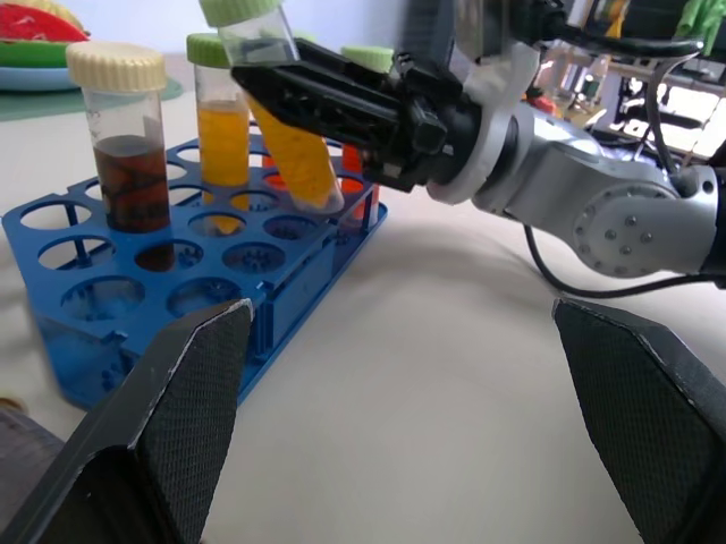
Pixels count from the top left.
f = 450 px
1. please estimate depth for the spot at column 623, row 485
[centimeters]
Around 7.7 cm.
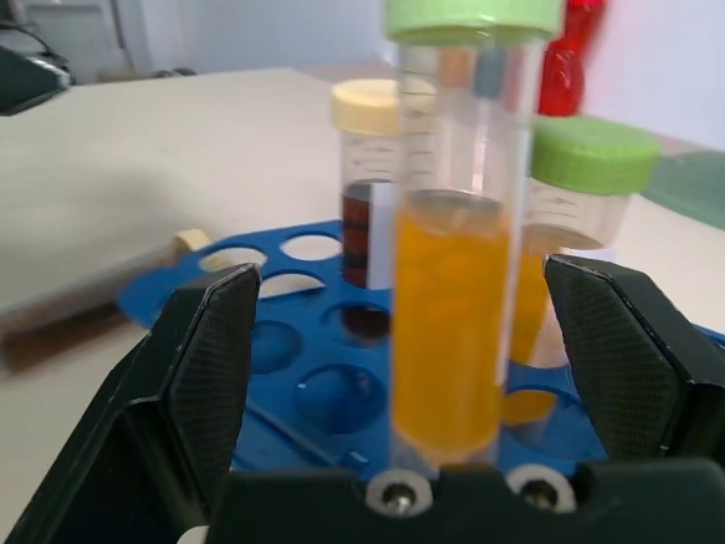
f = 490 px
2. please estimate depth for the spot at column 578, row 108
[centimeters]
Around 62.4 cm.
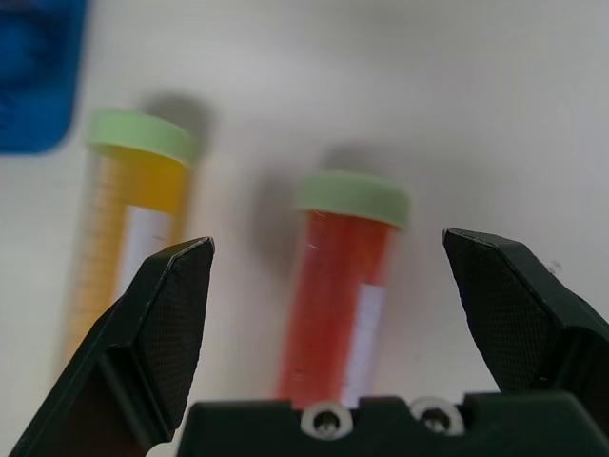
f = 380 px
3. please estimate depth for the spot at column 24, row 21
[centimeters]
Around 14.2 cm.
